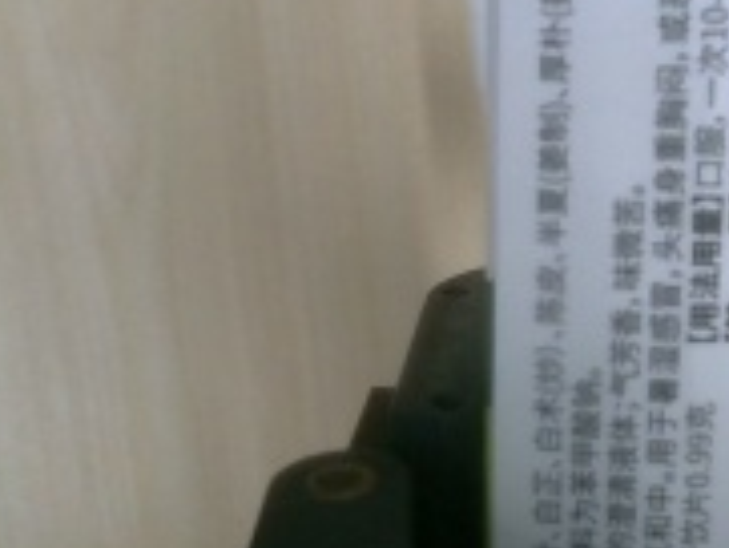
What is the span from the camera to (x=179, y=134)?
0.29 meters

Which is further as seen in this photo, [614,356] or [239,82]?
[239,82]

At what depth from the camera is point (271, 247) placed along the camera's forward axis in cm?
29.4

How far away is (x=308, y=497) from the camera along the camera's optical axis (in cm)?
7.6

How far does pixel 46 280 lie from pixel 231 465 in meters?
0.08

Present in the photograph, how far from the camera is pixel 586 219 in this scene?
6.6 centimetres

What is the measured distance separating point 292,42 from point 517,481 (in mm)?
240

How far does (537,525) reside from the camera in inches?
2.76

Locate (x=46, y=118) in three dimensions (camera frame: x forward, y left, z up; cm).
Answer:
(29.9, 9.7, 4.9)

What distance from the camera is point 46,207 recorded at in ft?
0.98

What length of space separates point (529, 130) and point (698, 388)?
24 millimetres

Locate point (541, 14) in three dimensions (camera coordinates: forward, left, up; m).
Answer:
(0.064, -0.013, 0.020)

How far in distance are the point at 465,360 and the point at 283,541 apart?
30mm

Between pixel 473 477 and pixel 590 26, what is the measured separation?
1.63 inches

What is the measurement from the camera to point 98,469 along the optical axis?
0.30 m

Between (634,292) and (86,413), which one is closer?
(634,292)

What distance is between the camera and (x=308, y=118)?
11.44 inches

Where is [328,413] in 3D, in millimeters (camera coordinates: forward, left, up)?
(295, 10, -46)

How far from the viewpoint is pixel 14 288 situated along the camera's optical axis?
0.992 ft

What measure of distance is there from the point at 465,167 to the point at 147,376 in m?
0.12

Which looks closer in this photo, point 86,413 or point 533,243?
point 533,243
